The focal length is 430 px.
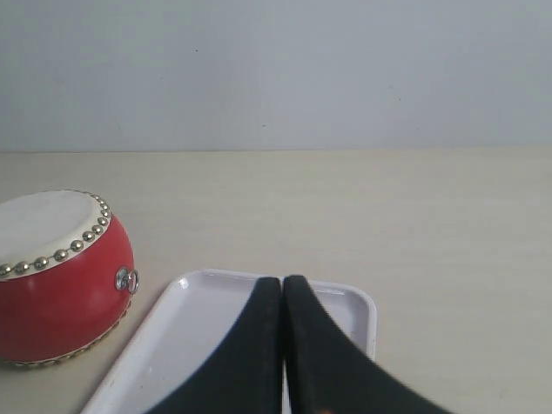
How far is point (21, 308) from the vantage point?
313mm

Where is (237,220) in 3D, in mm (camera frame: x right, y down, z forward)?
(-48, 17, 537)

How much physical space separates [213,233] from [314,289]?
15.8cm

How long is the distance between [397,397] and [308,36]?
60.6 cm

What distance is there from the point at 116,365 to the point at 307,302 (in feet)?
0.97

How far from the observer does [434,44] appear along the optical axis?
0.59 metres

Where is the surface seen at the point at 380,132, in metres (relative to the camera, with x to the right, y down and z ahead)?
(0.165, -0.118, 0.677)

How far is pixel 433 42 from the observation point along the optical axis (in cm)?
58.9

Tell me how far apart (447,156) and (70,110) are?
62.3cm

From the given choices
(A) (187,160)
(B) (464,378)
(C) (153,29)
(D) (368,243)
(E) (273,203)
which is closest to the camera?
(B) (464,378)

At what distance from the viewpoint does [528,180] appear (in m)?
0.58

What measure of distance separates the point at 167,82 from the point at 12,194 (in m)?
0.28

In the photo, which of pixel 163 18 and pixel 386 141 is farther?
pixel 386 141

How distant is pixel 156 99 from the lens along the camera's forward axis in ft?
2.28

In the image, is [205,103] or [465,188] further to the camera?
[205,103]

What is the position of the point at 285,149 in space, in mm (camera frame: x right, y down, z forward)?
(15, -97, 715)

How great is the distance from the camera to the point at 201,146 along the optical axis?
0.73 m

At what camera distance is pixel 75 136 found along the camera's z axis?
0.76m

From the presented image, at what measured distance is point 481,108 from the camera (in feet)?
2.08

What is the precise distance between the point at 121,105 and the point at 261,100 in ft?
0.78

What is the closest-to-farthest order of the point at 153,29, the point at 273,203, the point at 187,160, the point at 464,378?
1. the point at 464,378
2. the point at 273,203
3. the point at 153,29
4. the point at 187,160

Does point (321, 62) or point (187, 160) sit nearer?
point (321, 62)

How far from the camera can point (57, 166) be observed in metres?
0.71
